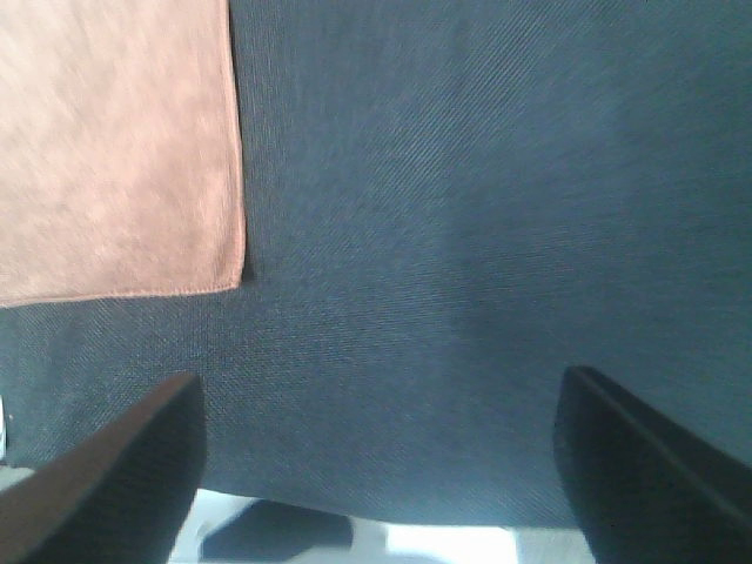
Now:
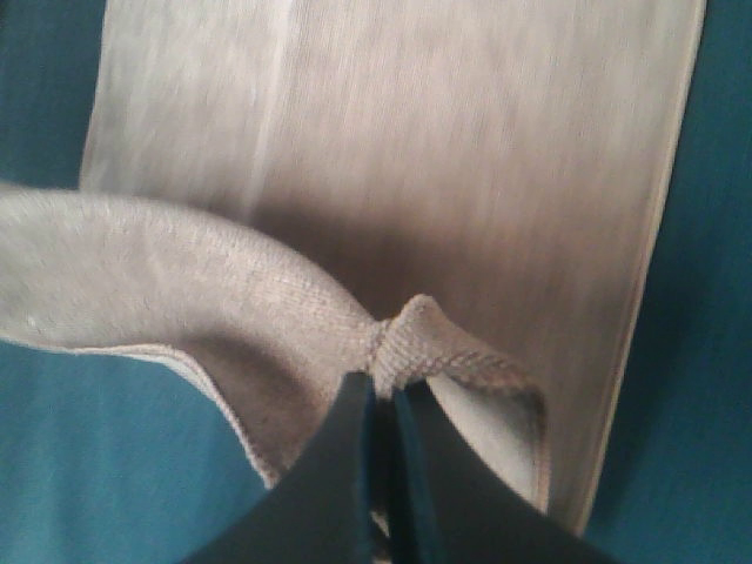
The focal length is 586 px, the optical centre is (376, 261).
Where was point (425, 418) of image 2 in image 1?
on the gripper
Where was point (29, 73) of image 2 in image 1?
out of view
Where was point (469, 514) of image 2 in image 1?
on the gripper
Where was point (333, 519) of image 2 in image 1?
on the gripper
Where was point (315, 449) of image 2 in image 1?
on the gripper
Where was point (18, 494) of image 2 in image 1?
out of view
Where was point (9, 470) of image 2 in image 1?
out of view
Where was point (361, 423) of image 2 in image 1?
on the gripper
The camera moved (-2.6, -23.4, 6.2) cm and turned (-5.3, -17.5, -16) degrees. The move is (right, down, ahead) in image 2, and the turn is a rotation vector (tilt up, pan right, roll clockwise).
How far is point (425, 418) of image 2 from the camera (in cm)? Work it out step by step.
In image 1: it moves with the camera, so can't triangulate
Estimated depth: about 9.4 cm
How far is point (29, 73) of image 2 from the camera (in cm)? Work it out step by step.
In image 1: out of view, so can't triangulate
Estimated depth: about 40.3 cm
